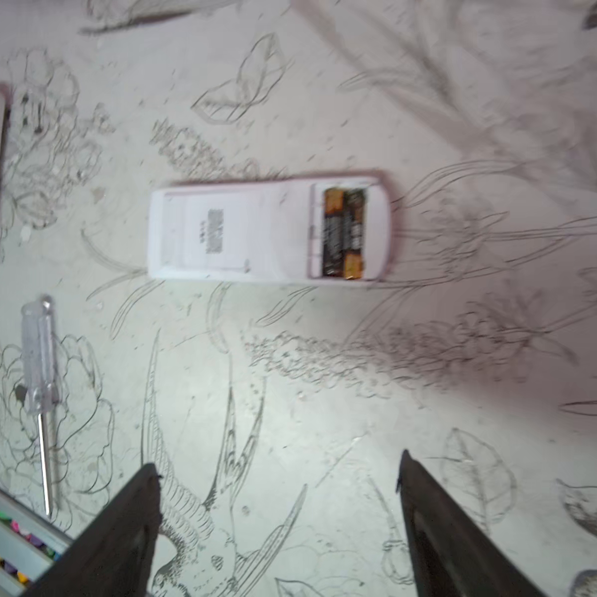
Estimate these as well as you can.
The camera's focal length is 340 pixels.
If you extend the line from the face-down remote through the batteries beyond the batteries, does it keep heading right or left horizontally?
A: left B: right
B
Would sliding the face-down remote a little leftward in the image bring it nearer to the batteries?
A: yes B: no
B
